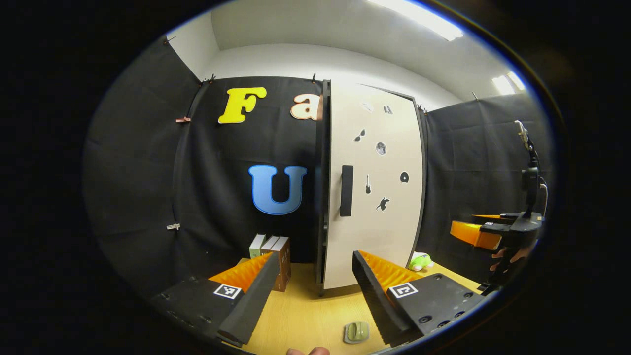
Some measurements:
Input: Tell me the distance between point (295,92) and point (244,217).
1. 145.8 centimetres 2. 218.9 centimetres 3. 64.7 centimetres 4. 97.1 centimetres
Output: 4
Input: What is the distance between point (232,164) and point (401,207), measured point to point?
1. 316.3 centimetres 2. 165.0 centimetres 3. 86.0 centimetres 4. 606.6 centimetres
Output: 3
Input: depth of point (401,207)
1. 44.8 centimetres 2. 84.4 centimetres
Output: 1
Input: depth of point (195,92)
1. 24.8 centimetres 2. 69.2 centimetres 3. 14.9 centimetres 4. 41.5 centimetres
Output: 2
Input: How far from the camera would you say point (411,133) is?
1. 46.5 centimetres 2. 87.6 centimetres
Output: 1
Input: How far is point (411,133) located from point (195,92)?
1. 69.5 centimetres 2. 129.8 centimetres 3. 242.4 centimetres
Output: 2
Input: How far does point (244,217) lie from the point of view of this shot?
1. 82.7 centimetres 2. 116.1 centimetres
Output: 1
Input: how far behind point (212,176), depth-wise, is point (295,92)?
1. 16.8 centimetres 2. 11.3 centimetres
Output: 1
